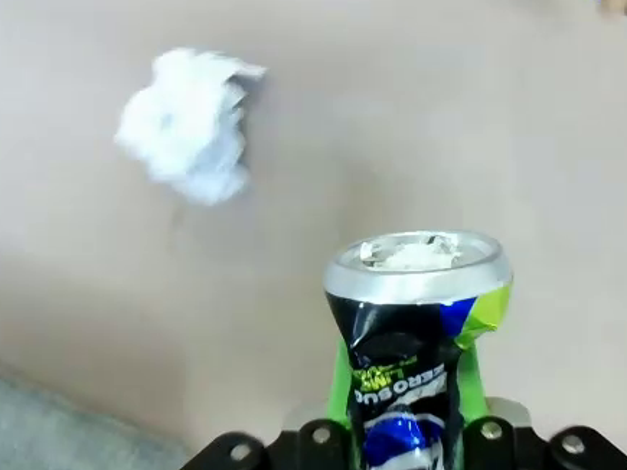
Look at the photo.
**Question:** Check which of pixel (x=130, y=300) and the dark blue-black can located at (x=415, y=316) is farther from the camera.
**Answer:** The farther one is pixel (x=130, y=300).

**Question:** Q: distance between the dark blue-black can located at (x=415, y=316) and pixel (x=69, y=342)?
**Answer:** Somewhere around 19.5 cm.

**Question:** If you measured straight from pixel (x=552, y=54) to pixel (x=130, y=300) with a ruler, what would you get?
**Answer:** Roughly 23.0 cm.

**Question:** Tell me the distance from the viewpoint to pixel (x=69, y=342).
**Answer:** Pixel (x=69, y=342) sits about 24.2 cm away.

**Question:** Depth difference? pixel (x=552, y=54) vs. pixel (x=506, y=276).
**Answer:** Looks like 8.7 cm.

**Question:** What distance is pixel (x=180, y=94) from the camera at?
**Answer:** Its depth is about 19.6 cm.

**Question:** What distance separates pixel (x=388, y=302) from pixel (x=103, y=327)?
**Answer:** Estimated: 17.4 cm.

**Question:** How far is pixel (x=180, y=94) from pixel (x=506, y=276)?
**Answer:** The distance is about 13.9 cm.

